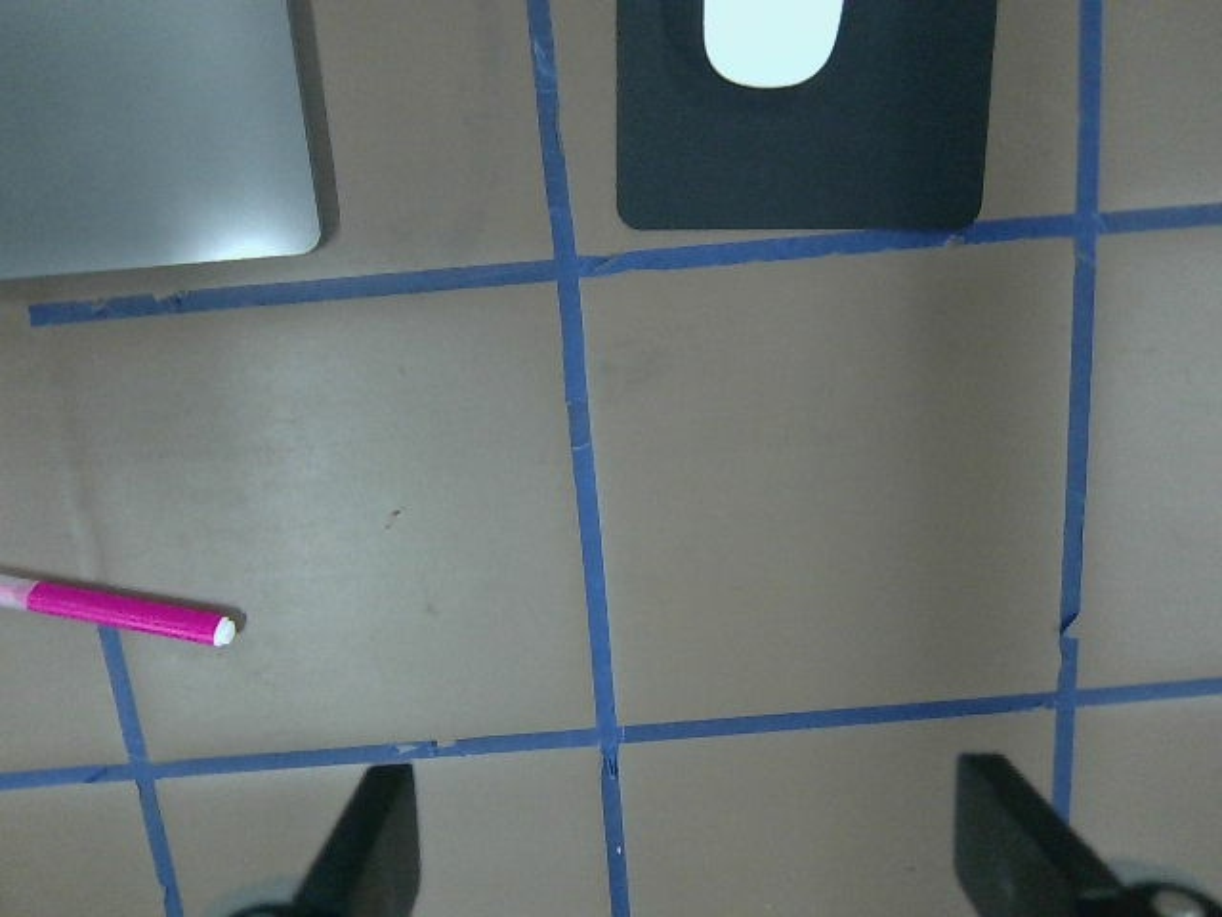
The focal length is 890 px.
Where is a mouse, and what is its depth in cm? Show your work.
Position in the image: (760, 42)
Endpoints: (705, 44), (833, 44)
Size in the image = 833 - 705 = 128 px
Real size ≈ 5.4 cm
Distance from the camera = focal length · real size / size in the image = 890 · 5.4 / 128 = 37.5 cm
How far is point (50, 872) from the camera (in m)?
0.478
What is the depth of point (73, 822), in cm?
47.1
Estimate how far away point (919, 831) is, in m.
0.478
